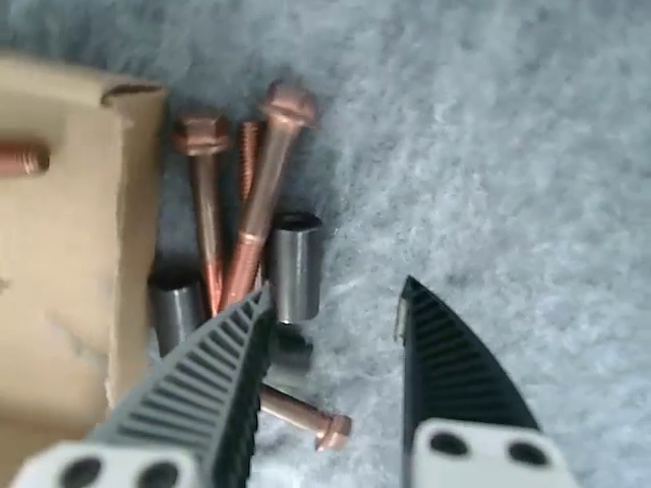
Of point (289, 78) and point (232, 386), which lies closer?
point (232, 386)

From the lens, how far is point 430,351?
0.326ft

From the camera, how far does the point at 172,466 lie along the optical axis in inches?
2.79

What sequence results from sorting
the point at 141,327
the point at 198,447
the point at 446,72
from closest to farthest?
1. the point at 198,447
2. the point at 446,72
3. the point at 141,327

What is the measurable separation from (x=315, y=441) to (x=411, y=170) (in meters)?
0.119

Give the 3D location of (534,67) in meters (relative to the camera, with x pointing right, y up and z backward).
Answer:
(0.058, 0.050, -0.127)

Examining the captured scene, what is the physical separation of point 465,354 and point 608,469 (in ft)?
0.507

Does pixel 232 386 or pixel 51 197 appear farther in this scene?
pixel 51 197

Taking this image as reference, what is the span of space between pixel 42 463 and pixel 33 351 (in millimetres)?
120

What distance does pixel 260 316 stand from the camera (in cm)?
11.4

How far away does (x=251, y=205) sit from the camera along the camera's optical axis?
14.2 cm

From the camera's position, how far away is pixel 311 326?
16.6cm

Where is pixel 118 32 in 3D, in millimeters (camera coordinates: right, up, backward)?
(-56, 59, -124)

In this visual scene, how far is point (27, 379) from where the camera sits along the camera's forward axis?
176 mm

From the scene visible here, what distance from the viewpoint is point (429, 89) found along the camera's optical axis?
0.130 m

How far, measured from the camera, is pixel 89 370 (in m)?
0.176

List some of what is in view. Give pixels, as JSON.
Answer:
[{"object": "cardboard box", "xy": [127, 234]}]

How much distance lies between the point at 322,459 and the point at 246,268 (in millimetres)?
98
